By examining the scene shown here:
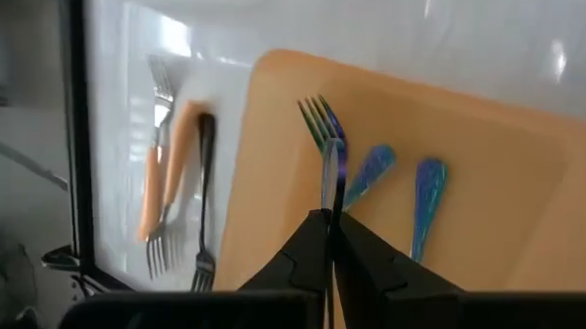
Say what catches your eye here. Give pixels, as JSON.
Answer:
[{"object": "teal fork", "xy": [326, 145]}]

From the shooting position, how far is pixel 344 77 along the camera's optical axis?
9.06 inches

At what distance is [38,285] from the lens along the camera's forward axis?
257.0cm

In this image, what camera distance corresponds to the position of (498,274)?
0.20 metres

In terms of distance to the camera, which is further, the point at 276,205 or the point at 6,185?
the point at 6,185

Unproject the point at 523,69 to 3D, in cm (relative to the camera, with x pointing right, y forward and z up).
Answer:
(13.1, 17.9, 5.4)

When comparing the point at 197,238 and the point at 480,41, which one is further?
the point at 197,238

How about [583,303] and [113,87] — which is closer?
[583,303]

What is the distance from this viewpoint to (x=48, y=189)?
2.27 metres

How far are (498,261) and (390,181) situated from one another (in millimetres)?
83

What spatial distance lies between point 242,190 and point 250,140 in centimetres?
4.8

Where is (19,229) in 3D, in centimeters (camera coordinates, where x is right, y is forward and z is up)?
(-218.9, 259.0, -52.0)

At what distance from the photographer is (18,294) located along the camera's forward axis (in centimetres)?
274.0

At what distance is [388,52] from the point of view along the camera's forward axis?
0.699ft

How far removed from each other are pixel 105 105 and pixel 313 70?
0.27 metres

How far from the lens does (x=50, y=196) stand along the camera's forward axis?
2282 millimetres

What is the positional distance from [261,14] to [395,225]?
191 millimetres

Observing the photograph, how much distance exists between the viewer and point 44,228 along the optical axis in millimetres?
2397
